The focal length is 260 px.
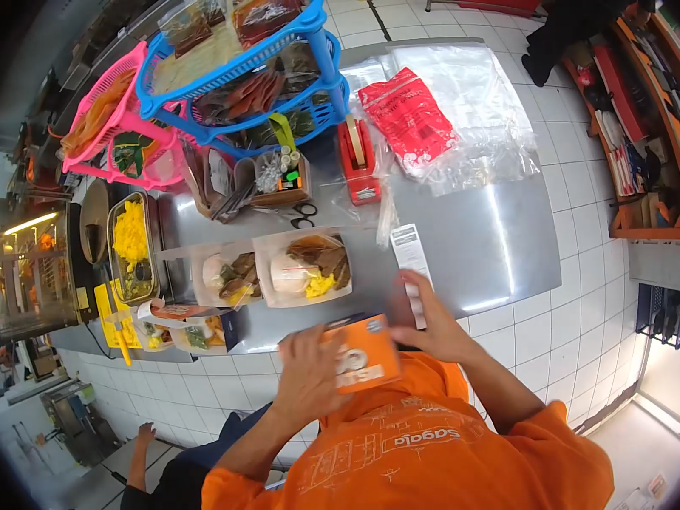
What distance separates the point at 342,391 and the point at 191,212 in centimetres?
57.9

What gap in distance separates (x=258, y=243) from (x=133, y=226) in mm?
435

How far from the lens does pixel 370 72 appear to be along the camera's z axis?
474 millimetres

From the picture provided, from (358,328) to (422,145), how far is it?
0.362 metres

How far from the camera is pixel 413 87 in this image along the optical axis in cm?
44.8

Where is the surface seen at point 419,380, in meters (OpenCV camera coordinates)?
(0.150, 0.242, 0.443)

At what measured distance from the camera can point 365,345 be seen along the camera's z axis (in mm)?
358

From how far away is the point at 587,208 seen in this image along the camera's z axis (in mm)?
1131

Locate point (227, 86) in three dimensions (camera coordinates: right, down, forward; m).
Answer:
(-0.198, -0.288, 0.351)

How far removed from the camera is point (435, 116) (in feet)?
1.450

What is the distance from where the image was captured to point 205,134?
13.87 inches

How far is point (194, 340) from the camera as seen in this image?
1.845ft

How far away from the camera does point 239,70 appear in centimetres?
22.7

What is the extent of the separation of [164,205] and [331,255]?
53.3cm

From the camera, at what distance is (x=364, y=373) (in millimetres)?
358

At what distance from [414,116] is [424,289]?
0.341 m

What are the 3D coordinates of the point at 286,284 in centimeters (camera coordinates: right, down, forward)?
(-10.7, 5.9, 50.9)

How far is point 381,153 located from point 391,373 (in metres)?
0.389
